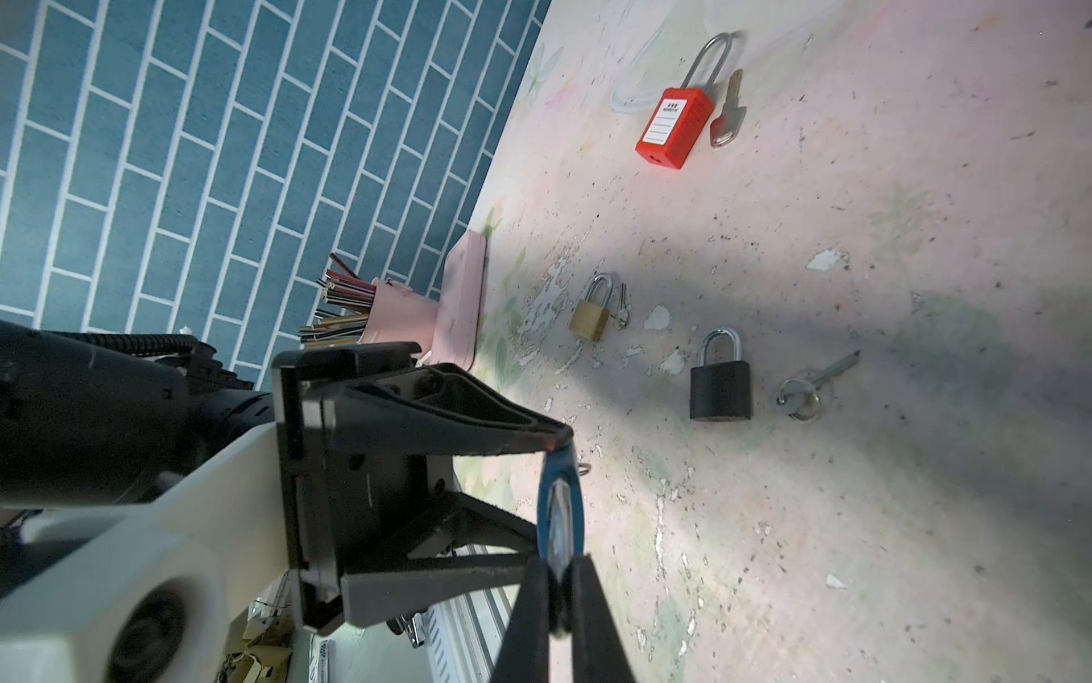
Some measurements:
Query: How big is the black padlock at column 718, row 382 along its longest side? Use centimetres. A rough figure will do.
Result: close to 5 cm
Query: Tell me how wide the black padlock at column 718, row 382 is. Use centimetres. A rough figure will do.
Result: 3 cm wide.
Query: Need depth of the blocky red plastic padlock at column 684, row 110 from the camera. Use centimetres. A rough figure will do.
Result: That's 27 cm.
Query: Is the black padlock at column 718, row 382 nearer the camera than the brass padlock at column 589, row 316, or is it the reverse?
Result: The black padlock, it seems.
